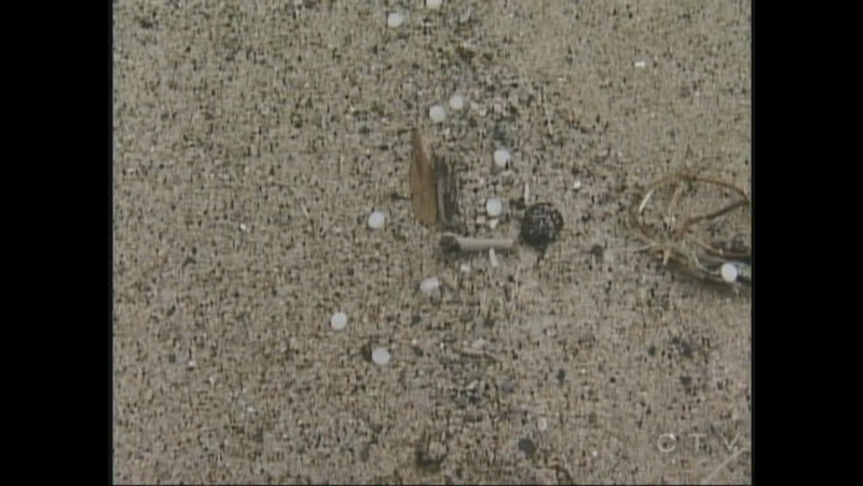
<question>How long do you think the piece of driftwood at (433, 187) is?</question>
<answer>In the real world, the longest dimension of the piece of driftwood at (433, 187) is about 2.3 centimeters.</answer>
<question>Tell me the actual length of the small wooden stick at (475, 243).</question>
<answer>The longest visible dimension of the small wooden stick at (475, 243) is 1.7 centimeters.</answer>
